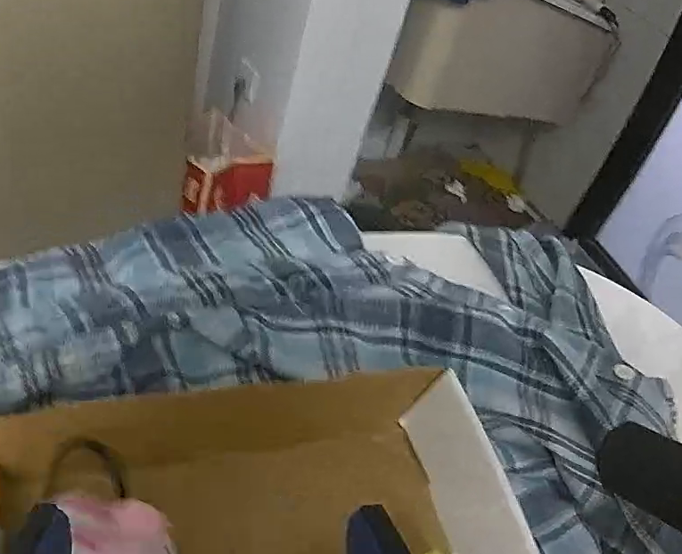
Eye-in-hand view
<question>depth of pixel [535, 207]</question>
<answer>2092 mm</answer>
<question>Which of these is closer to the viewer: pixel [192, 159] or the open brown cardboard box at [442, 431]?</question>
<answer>The open brown cardboard box at [442, 431]</answer>
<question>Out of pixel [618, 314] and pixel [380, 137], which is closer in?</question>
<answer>Pixel [618, 314]</answer>
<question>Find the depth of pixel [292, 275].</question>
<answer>278 mm</answer>
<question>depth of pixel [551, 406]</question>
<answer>243 mm</answer>
